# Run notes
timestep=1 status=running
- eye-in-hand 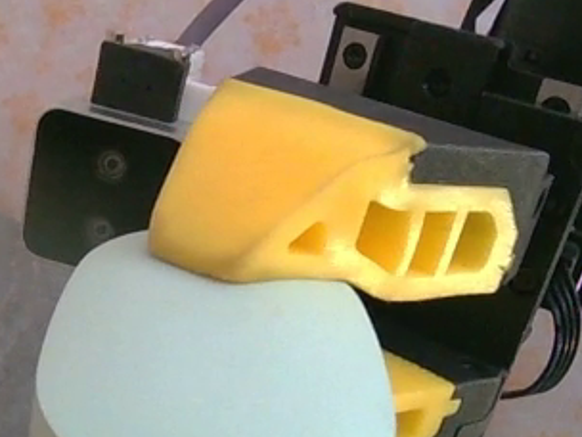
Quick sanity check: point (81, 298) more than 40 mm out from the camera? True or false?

true

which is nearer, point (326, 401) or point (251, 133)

From the camera's viewpoint, the closer of point (326, 401) and point (251, 133) is point (326, 401).

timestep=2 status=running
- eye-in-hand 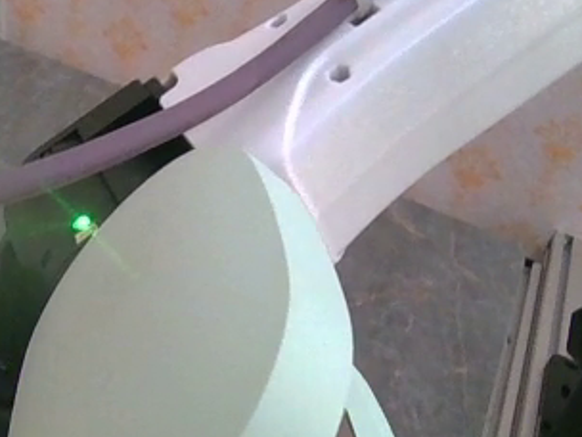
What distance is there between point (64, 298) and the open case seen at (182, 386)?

The open case seen at (182, 386) lies at a distance from point (64, 298) of about 36 mm.

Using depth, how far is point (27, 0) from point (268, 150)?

The straight-line distance between point (27, 0) and point (268, 150) is 823 mm.

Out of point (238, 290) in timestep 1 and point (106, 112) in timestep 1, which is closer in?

Depth-wise, of point (238, 290) in timestep 1 and point (106, 112) in timestep 1, the nearer is point (238, 290) in timestep 1.

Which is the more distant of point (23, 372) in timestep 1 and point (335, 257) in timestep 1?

Given point (23, 372) in timestep 1 and point (335, 257) in timestep 1, the farther one from the lens is point (23, 372) in timestep 1.

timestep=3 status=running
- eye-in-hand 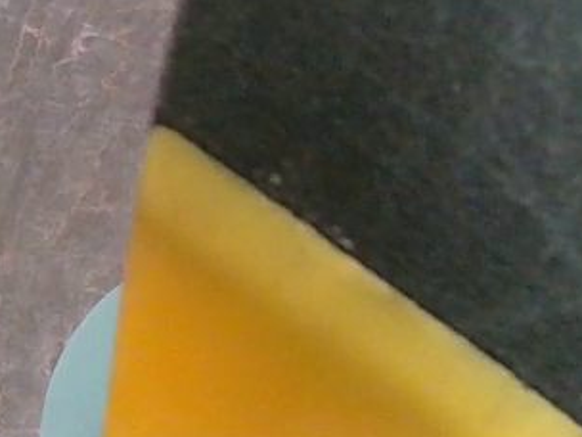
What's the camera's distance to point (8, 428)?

From the viewpoint of this photo, point (8, 428) is 296 mm away.

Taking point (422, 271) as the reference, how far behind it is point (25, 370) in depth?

The depth offset of point (25, 370) relative to point (422, 271) is 266 mm.

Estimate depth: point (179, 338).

In camera coordinates, point (179, 338) has a depth of 51 mm.

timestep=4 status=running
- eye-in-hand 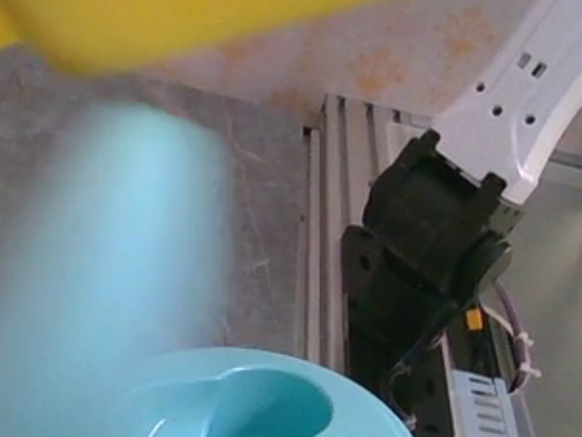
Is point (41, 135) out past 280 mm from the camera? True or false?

true

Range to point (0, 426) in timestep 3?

The z-distance from the camera to point (0, 426) in timestep 3 is 296 mm.

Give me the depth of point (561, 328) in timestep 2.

The depth of point (561, 328) in timestep 2 is 675 mm.

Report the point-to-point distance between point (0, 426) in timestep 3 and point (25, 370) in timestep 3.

The vector from point (0, 426) in timestep 3 to point (25, 370) in timestep 3 has a length of 25 mm.

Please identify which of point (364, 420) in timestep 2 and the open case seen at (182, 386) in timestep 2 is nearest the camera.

Comparing point (364, 420) in timestep 2 with the open case seen at (182, 386) in timestep 2, the nearer to the camera is the open case seen at (182, 386) in timestep 2.

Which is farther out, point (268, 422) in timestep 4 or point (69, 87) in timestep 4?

Of point (268, 422) in timestep 4 and point (69, 87) in timestep 4, the one sitting further away is point (69, 87) in timestep 4.

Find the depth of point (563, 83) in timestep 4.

The picture puts point (563, 83) in timestep 4 at a depth of 419 mm.

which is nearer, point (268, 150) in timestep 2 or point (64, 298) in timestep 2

Of point (268, 150) in timestep 2 and point (64, 298) in timestep 2, nearest the camera position is point (64, 298) in timestep 2.

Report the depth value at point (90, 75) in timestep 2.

The depth of point (90, 75) in timestep 2 is 865 mm.

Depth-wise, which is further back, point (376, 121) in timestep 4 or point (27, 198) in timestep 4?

From the camera's viewpoint, the farther of point (376, 121) in timestep 4 and point (27, 198) in timestep 4 is point (376, 121) in timestep 4.

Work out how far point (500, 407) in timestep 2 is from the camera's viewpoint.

Point (500, 407) in timestep 2 has a depth from the camera of 574 mm.

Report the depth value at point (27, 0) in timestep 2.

Point (27, 0) in timestep 2 lies at roughly 912 mm from the camera.

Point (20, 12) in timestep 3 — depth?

From where the picture was taken, point (20, 12) in timestep 3 is about 415 mm away.

